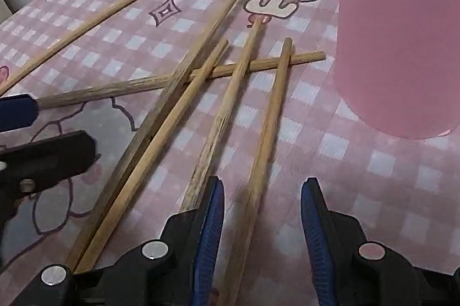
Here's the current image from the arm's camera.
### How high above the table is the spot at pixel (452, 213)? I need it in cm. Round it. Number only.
0

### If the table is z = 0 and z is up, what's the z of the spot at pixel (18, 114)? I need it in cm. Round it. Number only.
3

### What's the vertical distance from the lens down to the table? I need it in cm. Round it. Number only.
14

